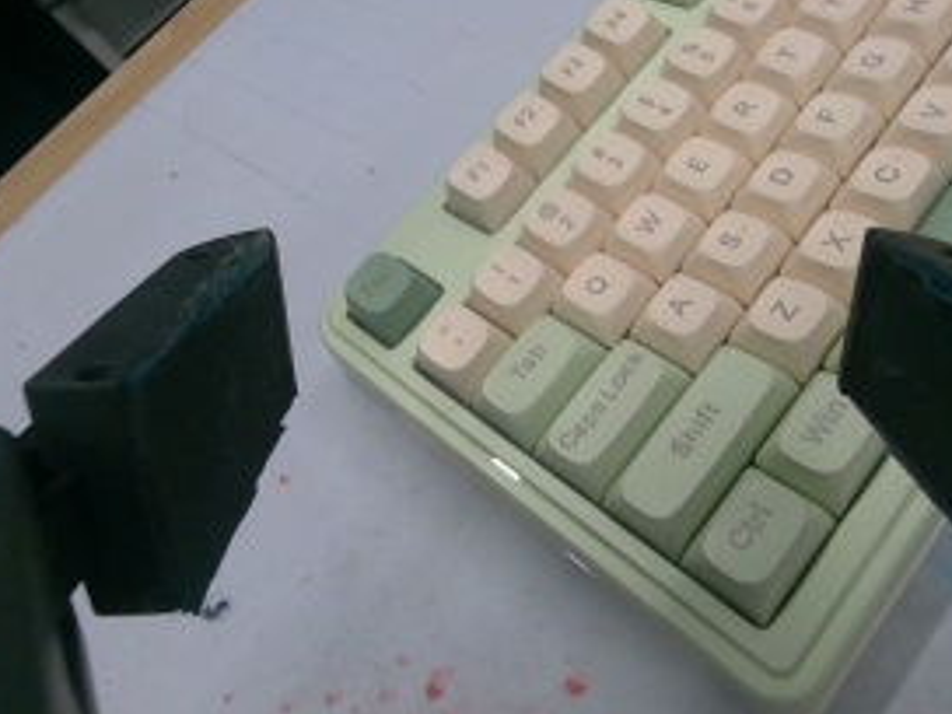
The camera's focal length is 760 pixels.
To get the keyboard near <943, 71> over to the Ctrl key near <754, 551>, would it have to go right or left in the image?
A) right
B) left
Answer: B
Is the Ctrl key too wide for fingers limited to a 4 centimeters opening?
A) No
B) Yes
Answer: A
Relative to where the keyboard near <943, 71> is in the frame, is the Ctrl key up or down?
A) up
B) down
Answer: B
